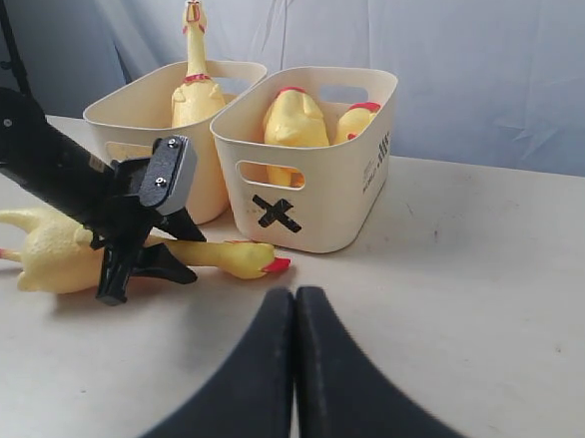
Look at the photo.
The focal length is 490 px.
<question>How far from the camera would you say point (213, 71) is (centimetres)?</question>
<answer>approx. 76.3 cm</answer>
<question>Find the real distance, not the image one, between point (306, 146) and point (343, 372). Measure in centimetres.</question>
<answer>approx. 51.3 cm</answer>
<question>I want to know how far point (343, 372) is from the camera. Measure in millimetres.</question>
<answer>approx. 80 mm</answer>
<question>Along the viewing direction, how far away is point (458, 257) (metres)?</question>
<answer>approx. 0.548 m</answer>
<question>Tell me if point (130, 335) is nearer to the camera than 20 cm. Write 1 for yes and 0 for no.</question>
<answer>0</answer>
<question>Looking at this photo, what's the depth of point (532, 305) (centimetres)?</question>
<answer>approx. 48.2 cm</answer>
